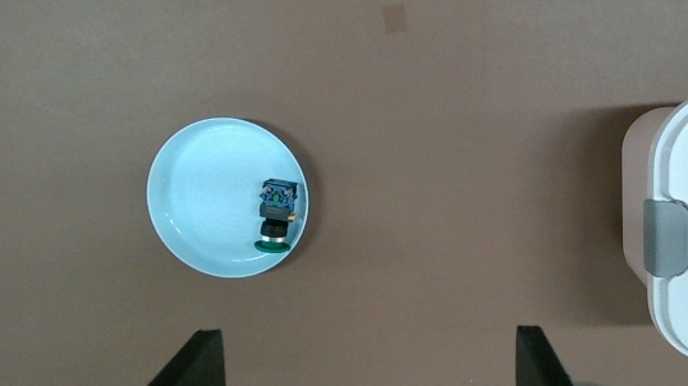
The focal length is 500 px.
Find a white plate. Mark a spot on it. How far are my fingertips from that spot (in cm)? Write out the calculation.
Where the fingertips would meet: pixel (373, 337), depth ~ 16.4 cm
White plate: pixel (211, 169), depth ~ 56.8 cm
Ahead = object depth - fingertip depth = 56.8 - 16.4 = 40.4 cm
Right of the fingertips ~ -21.1 cm
Down from the fingertips ~ -4.0 cm
Distance = sqrt(ahead**2 + right**2 + down**2) = sqrt(40.4**2 + (-21.1)**2 + (-4.0)**2) = 45.8 cm
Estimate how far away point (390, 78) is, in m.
0.55
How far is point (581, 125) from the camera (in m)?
0.55
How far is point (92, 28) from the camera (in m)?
0.55
